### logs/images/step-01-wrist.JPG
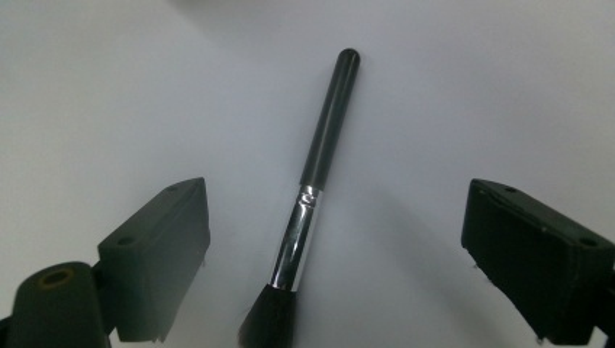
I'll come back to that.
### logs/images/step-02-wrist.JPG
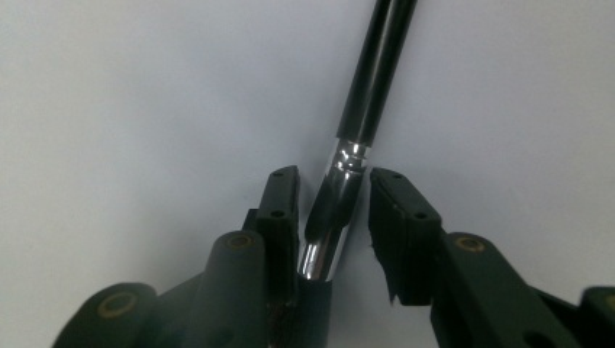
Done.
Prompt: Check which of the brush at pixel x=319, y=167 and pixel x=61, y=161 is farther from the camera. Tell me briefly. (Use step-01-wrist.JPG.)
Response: That's pixel x=61, y=161.

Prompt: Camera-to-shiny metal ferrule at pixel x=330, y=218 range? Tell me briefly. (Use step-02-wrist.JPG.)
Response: I'd say 8.8 centimeters.

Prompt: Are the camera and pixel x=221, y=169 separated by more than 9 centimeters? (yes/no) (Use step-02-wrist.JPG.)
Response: Yes.

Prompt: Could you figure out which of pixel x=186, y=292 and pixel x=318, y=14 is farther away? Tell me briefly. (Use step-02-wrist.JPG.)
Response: Pixel x=318, y=14.

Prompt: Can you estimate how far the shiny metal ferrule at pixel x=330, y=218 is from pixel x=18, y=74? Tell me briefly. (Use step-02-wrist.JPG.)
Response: Straight line: 13.6 centimeters.

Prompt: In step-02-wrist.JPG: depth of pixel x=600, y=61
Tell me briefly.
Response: Close to 9.3 centimeters.

